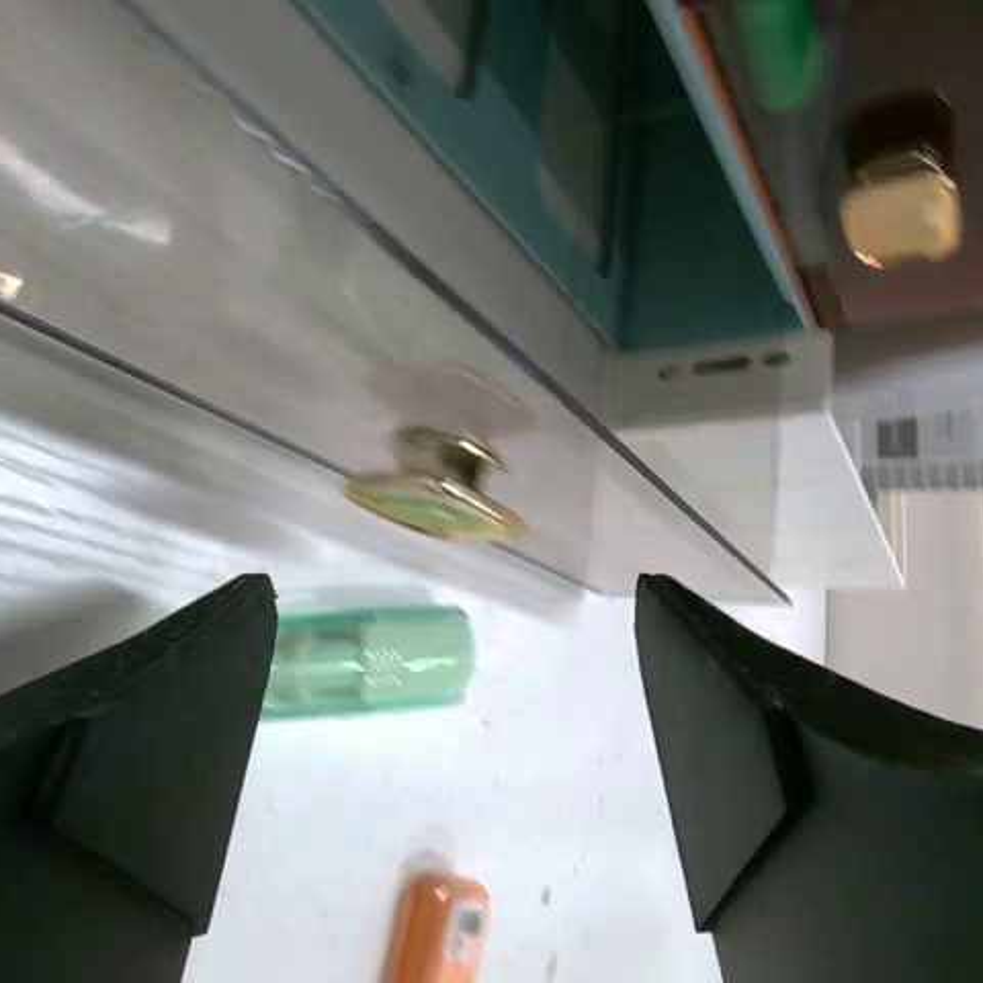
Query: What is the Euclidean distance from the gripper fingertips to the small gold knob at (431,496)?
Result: About 1.8 centimetres.
